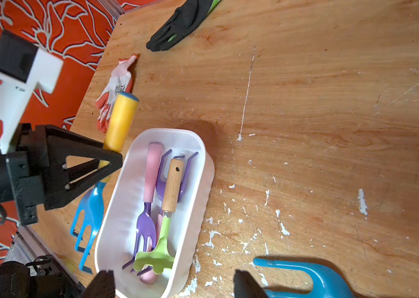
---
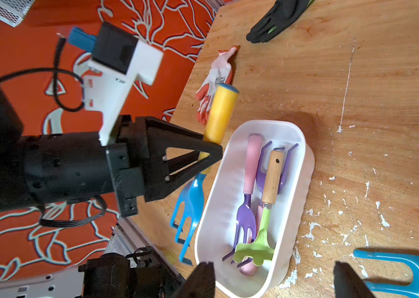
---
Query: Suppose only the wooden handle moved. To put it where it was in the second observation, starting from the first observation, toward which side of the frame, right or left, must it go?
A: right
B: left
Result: A
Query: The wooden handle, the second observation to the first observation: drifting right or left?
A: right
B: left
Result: B
